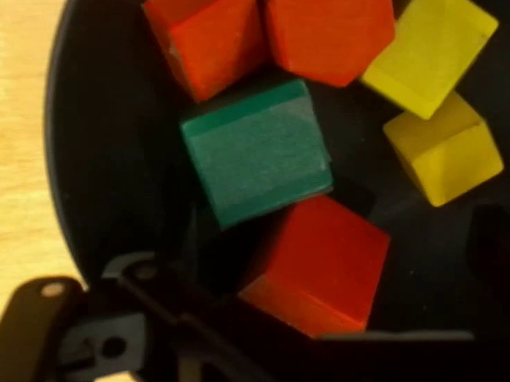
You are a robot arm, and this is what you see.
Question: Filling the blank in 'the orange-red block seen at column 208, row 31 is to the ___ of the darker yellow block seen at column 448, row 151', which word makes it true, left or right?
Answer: Left

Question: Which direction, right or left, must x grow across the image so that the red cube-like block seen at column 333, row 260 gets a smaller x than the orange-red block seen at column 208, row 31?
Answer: Left

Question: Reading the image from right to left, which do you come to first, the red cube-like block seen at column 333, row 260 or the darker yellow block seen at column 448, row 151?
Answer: The darker yellow block

